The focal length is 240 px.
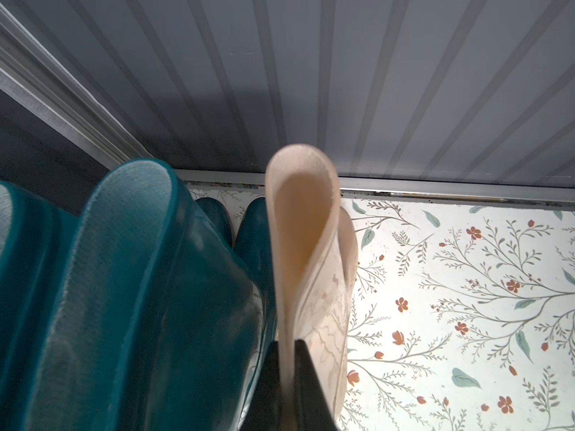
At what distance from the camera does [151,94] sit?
301 millimetres

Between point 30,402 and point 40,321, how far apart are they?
0.034m

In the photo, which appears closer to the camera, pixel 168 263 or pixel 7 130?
pixel 168 263

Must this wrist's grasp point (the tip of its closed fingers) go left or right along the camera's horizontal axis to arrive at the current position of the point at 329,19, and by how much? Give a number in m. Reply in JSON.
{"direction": "right", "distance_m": 0.036}

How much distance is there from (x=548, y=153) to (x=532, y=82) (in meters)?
0.141

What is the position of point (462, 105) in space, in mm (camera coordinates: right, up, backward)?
(193, 114, -267)

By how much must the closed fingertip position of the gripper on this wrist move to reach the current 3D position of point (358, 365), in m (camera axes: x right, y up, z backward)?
(0.090, -0.127, -0.210)

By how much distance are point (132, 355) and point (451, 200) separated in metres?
0.434

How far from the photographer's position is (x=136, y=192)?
0.108 m

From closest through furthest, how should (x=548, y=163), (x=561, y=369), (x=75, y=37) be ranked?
(x=75, y=37) < (x=561, y=369) < (x=548, y=163)

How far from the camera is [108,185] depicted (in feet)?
0.353

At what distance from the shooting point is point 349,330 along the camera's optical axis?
319 mm

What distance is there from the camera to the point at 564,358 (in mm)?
289

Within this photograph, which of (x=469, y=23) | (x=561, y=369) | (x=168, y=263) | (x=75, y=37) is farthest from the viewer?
(x=561, y=369)

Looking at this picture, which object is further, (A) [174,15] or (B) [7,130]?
(B) [7,130]

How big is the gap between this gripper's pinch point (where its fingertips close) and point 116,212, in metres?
0.092

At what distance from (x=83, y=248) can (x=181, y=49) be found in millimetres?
223

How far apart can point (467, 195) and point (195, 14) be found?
0.416 meters

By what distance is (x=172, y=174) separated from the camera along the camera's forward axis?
10.8cm

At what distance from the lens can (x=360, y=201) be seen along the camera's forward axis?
379mm

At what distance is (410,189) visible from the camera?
38.5 cm

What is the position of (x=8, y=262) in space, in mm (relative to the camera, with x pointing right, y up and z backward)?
(-111, -18, -95)

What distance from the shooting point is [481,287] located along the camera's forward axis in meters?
0.322

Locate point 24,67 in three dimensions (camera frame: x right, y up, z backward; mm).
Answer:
(-283, 149, -256)

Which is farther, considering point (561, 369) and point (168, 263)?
point (561, 369)

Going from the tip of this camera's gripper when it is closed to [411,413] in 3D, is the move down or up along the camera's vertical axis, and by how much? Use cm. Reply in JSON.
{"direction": "down", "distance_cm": 16.7}

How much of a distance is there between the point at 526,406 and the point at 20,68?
65.9 cm
